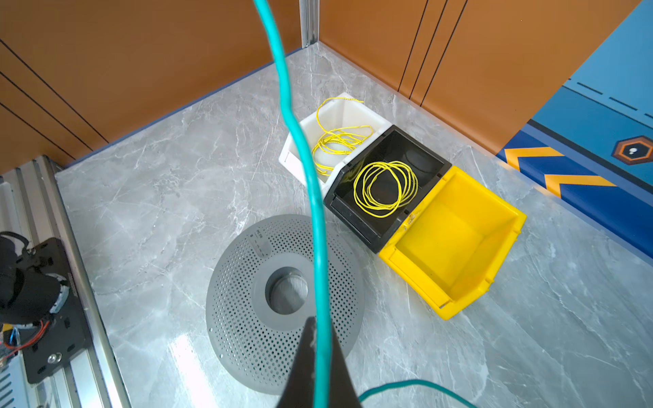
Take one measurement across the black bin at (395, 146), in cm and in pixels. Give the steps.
True size ≈ 18.4 cm
Edges: (347, 225), (418, 141)
Size in pixels = sqrt((418 - 347)^2 + (225 - 141)^2) = 110 px
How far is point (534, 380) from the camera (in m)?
0.303
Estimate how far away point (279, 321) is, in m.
0.276
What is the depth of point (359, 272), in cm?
30.3
